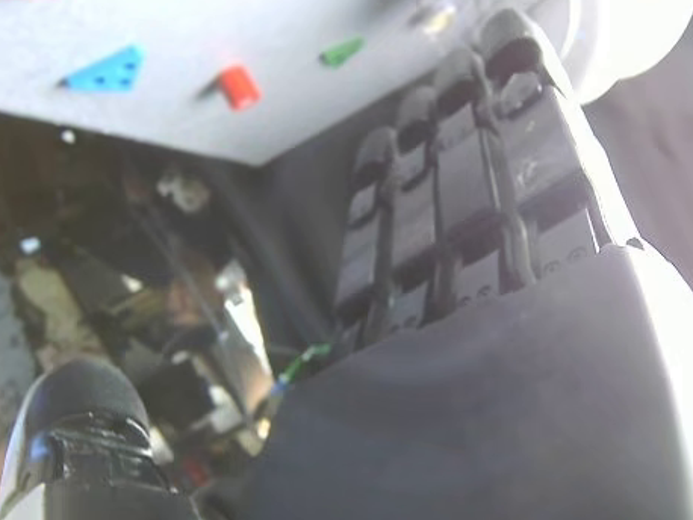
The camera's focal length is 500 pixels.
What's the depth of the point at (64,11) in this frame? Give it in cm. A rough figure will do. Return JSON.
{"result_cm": 29}
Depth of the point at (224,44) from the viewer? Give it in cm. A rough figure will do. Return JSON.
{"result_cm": 42}
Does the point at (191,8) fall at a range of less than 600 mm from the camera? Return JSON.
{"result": true}
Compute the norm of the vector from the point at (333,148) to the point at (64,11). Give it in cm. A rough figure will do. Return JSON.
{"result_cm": 65}
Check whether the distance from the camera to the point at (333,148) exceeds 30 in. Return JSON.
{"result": true}
